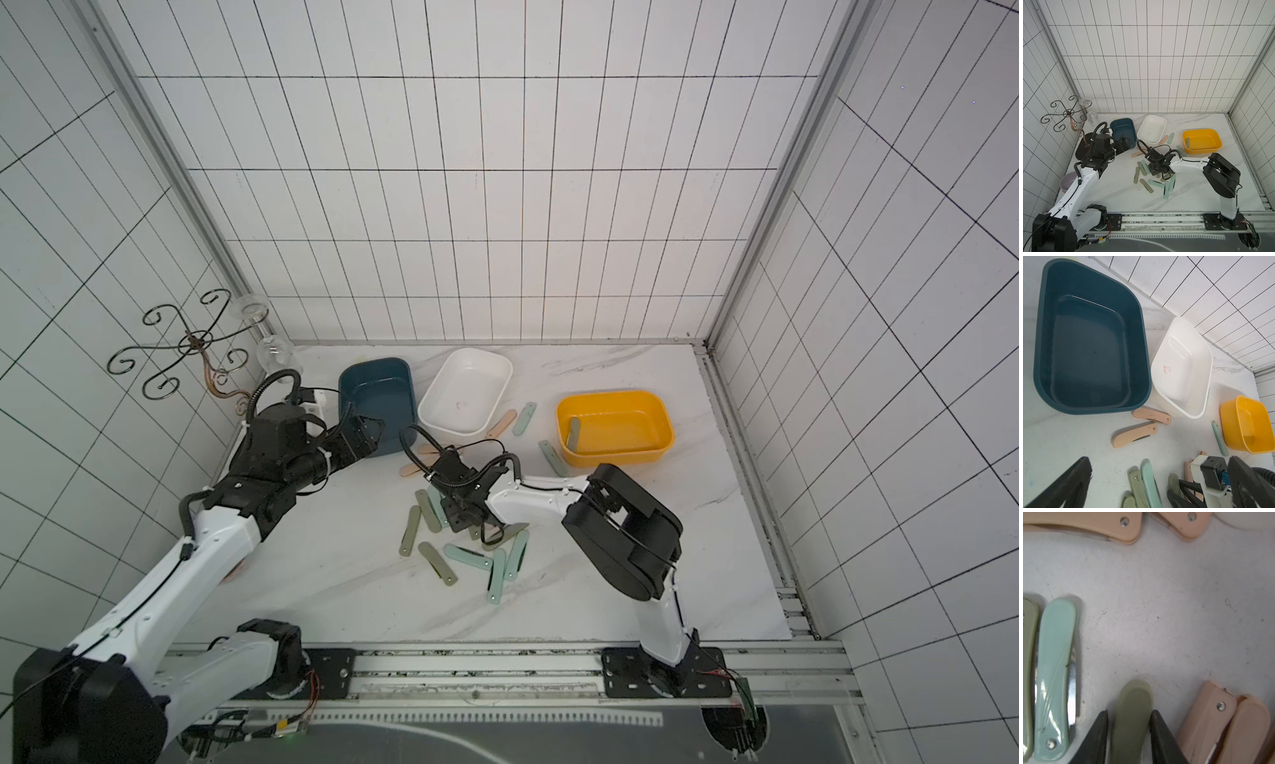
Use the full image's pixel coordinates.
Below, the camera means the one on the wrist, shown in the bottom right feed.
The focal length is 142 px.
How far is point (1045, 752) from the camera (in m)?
0.086
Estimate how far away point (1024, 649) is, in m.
0.088
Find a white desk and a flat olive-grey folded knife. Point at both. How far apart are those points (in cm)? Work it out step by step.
White desk: pixel (1172, 621), depth ≈ 9.7 cm
Flat olive-grey folded knife: pixel (1133, 719), depth ≈ 8.5 cm
Gap in the image plane ≈ 6.3 cm
Depth gap = 9.7 - 8.5 = 1.2 cm
Total distance = sqrt(gap in the image plane^2 + depth gap^2) = sqrt(6.3^2 + 1.2^2) = 6.4 cm
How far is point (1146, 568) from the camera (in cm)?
9.8
